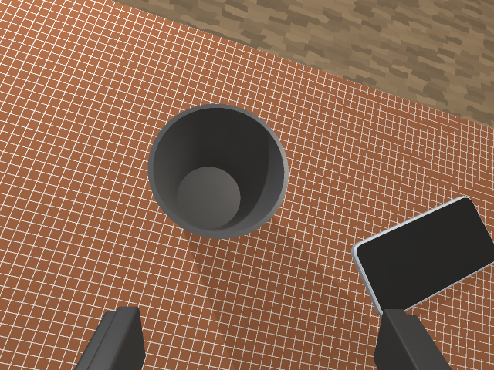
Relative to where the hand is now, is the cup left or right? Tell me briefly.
The cup is positioned to the gripper's left.

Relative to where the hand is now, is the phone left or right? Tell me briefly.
The phone is positioned to the gripper's right.

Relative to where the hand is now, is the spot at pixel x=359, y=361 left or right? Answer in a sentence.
The spot at pixel x=359, y=361 is positioned to the gripper's right.

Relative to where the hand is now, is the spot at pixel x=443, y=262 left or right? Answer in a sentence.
The spot at pixel x=443, y=262 is positioned to the gripper's right.

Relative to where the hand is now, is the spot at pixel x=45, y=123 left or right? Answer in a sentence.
The spot at pixel x=45, y=123 is positioned to the gripper's left.

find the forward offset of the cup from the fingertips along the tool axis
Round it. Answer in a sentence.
Ignoring sideways offset, the cup is ahead of the fingertips along the approach axis by 8 inches.

